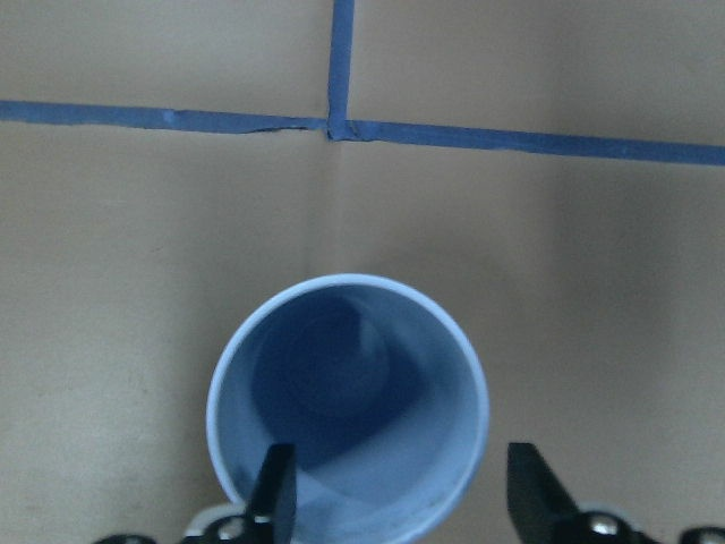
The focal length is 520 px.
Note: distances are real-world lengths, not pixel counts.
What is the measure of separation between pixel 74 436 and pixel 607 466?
10.00 inches

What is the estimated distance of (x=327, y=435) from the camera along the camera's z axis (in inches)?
8.81

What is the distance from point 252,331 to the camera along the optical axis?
0.482 feet

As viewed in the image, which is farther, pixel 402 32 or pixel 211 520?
pixel 402 32

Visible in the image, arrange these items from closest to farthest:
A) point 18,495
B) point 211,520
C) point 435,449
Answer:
point 211,520
point 435,449
point 18,495

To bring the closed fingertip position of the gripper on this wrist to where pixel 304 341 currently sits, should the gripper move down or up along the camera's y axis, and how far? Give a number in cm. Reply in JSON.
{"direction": "up", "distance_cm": 2.6}

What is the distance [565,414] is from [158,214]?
21.7 cm

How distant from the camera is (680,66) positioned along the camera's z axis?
261mm

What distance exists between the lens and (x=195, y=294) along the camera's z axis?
245 mm

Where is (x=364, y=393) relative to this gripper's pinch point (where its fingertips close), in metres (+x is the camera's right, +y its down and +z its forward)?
(-0.013, -0.001, 0.085)

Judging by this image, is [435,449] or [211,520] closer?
[211,520]

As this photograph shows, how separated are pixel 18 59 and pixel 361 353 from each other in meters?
0.210

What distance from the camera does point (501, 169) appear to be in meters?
0.254

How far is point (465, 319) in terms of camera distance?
0.829 feet

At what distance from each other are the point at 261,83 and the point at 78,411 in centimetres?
17.5

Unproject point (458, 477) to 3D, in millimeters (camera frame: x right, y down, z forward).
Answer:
(26, 60, 152)

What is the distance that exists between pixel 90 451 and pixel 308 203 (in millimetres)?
153

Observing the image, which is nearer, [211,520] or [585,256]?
[211,520]

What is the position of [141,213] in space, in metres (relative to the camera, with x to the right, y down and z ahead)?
(-0.106, -0.027, 0.244)

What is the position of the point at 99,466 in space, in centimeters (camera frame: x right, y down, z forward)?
(-12.4, 9.0, 24.2)

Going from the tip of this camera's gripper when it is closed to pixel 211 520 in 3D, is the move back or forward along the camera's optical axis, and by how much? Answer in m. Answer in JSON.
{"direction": "back", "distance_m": 0.050}

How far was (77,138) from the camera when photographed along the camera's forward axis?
0.243 m

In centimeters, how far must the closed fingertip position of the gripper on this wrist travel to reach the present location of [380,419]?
6.9

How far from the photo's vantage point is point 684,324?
0.259 m

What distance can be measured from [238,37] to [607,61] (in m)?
0.180

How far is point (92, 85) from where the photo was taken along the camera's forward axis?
9.59 inches

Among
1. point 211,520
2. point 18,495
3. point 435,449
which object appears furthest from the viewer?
point 18,495
